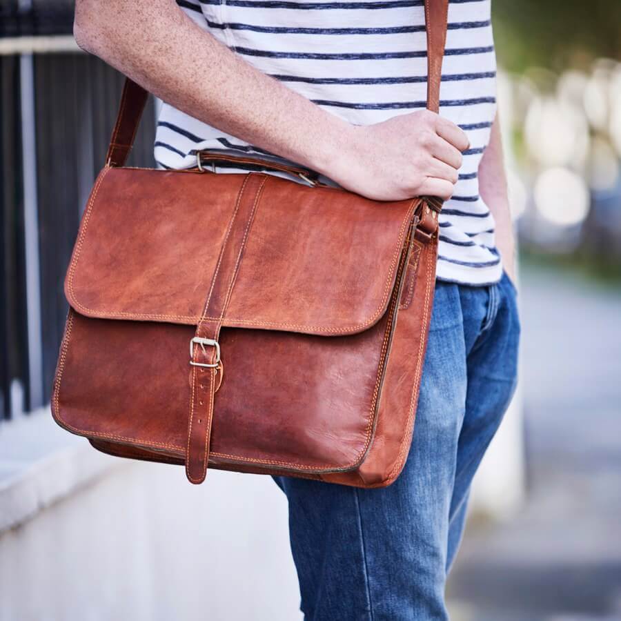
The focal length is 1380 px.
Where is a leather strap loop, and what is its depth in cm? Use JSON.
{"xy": [212, 329], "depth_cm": 136.6}
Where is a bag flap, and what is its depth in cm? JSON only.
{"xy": [277, 258], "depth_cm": 139.5}
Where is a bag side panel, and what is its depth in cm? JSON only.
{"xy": [400, 380], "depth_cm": 136.6}
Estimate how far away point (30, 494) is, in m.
1.811
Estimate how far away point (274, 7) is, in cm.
139.7
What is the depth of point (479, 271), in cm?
148.1
